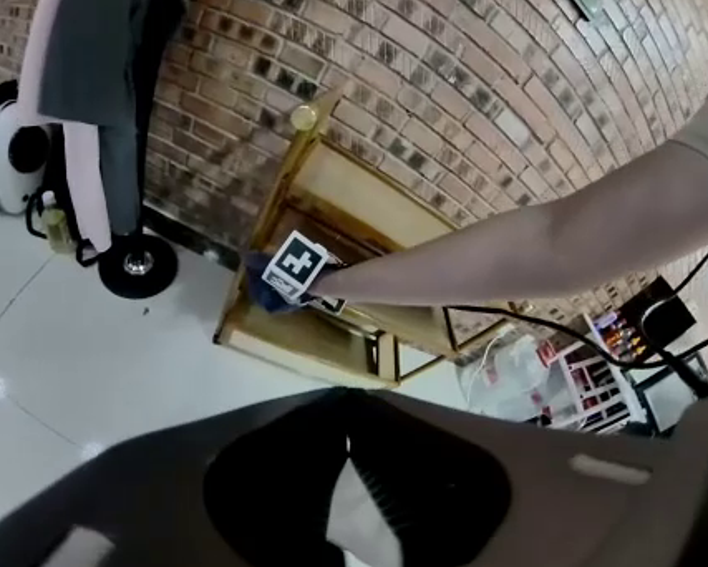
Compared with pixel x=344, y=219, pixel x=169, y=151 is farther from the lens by 9.1 in.
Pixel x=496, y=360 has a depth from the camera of 48.1 in.
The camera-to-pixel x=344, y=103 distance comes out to 21.9 in.
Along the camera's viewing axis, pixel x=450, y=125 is 22.7 in out.
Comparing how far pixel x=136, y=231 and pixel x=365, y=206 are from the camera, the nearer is pixel x=365, y=206.
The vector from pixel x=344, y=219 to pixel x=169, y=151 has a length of 27.9 in.
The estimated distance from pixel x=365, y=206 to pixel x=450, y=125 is 14.1 in.
